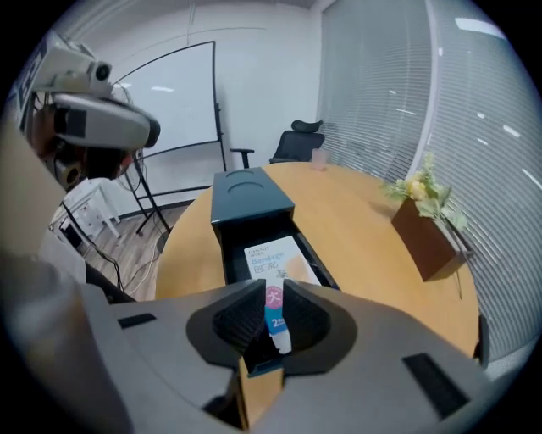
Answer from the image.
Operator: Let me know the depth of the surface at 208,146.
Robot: 1.279 meters from the camera.
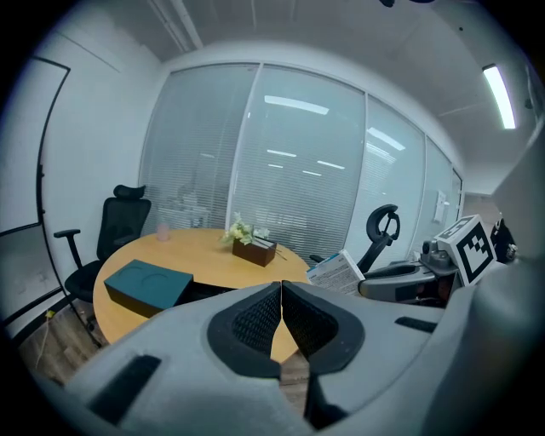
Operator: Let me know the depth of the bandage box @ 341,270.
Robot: 0.173 meters from the camera.
